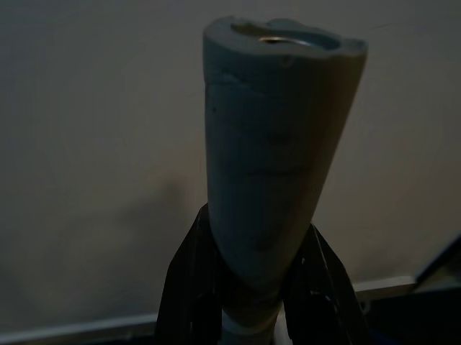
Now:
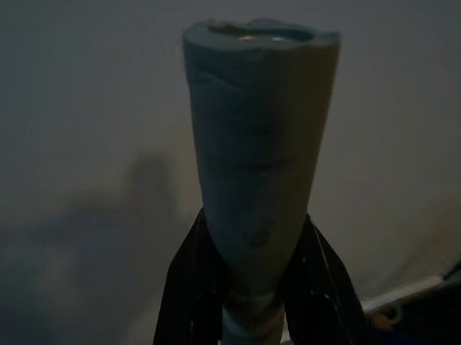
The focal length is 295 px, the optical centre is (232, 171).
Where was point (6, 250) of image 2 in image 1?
out of view
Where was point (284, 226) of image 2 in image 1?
on the gripper
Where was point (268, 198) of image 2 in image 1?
on the gripper
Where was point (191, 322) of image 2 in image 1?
on the gripper
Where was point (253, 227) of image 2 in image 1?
on the gripper
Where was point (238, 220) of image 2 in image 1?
on the gripper
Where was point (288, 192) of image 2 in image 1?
on the gripper
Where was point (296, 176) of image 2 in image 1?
on the gripper
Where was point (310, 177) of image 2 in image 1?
on the gripper
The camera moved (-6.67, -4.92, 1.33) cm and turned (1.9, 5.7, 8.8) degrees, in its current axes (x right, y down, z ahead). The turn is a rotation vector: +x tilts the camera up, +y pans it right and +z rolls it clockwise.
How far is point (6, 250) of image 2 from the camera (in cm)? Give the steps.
In image 1: out of view, so can't triangulate
Depth by eye ≈ 20.9 cm
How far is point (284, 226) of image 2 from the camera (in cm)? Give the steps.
In image 1: it moves with the camera, so can't triangulate
Depth by eye ≈ 6.4 cm
